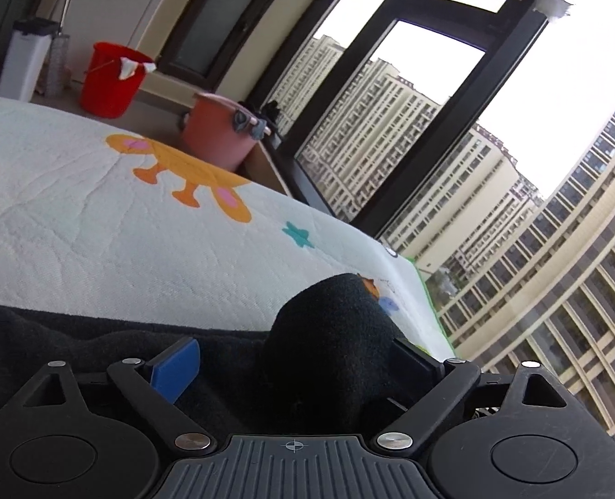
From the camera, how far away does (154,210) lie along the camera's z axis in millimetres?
281

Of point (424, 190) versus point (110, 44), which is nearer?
point (424, 190)

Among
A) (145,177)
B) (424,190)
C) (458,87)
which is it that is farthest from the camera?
(424,190)

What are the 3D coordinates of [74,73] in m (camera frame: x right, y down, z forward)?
(-1.287, -1.006, 1.410)

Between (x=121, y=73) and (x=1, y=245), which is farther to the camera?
(x=121, y=73)

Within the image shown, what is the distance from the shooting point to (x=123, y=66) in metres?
1.22

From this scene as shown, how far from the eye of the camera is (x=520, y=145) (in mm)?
840

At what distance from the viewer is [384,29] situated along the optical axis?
130.1 cm

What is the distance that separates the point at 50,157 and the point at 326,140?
4.486ft

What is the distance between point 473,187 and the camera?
3.103 ft

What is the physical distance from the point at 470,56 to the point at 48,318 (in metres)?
1.29

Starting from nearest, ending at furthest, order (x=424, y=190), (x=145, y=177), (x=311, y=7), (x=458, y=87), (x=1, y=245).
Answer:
(x=1, y=245)
(x=145, y=177)
(x=458, y=87)
(x=424, y=190)
(x=311, y=7)

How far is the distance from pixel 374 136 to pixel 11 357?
1319mm

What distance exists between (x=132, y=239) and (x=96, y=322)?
100mm

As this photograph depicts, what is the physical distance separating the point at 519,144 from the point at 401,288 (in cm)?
71.0

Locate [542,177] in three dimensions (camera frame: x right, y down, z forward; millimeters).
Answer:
(664, -205, 790)

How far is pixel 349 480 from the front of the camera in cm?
5.1

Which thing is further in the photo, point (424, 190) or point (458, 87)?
point (424, 190)

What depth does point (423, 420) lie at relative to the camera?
6.7 cm

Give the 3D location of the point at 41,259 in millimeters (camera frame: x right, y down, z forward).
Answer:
(-167, 5, 169)

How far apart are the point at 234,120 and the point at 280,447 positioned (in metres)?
1.46

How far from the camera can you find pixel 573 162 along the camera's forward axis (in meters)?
0.72

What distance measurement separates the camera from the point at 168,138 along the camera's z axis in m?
1.59
